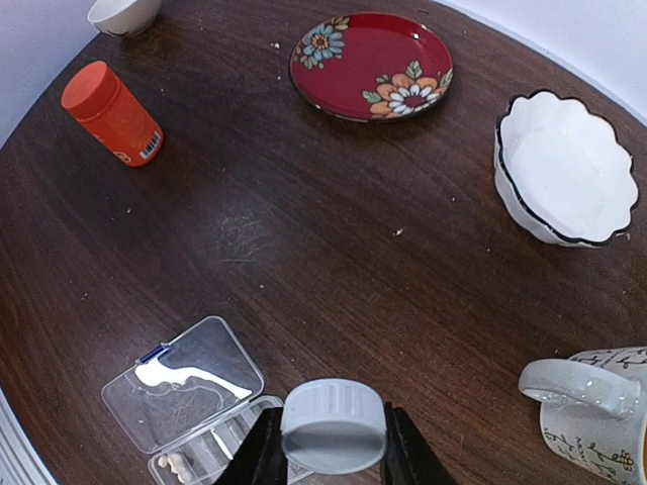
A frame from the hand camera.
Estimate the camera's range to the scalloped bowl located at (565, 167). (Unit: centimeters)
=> ~25.1 centimeters
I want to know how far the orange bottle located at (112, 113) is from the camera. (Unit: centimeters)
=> ~23.9 centimeters
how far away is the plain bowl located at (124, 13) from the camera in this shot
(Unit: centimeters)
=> ~33.1 centimeters
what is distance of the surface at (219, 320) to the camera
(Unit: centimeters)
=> ~25.4 centimeters
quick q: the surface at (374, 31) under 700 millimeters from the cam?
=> yes
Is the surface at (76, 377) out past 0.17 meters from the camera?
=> yes
